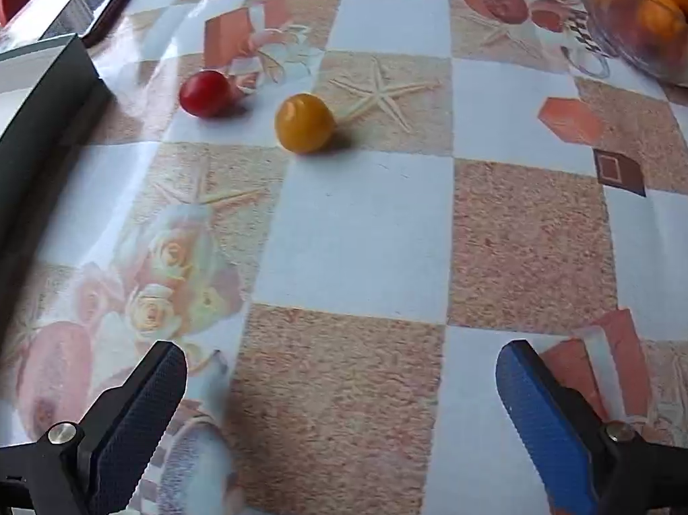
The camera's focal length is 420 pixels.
Approaching the yellow-orange tomato at (302, 121) to sweep it apart from the black phone: come at it from the right or left, in camera terms?
Left

If a laser pointer held at the black phone put its dot on the yellow-orange tomato at (302, 121), in which direction across the image was it shining, right or left?
Right

Assuming identical actual sizes, which would cover fewer pixels: the black phone or the red tomato at (205, 94)?
The black phone

With x growing to the right, is centre_x minus the red tomato at (205, 94)'s x greater than zero?
Yes

